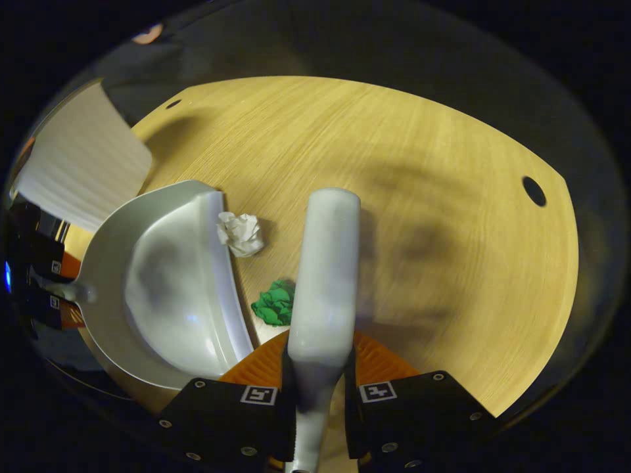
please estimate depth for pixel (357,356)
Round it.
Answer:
9 cm
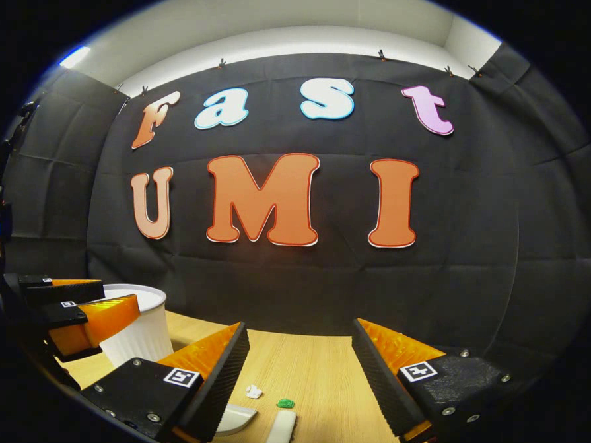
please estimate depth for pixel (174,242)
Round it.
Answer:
68 cm
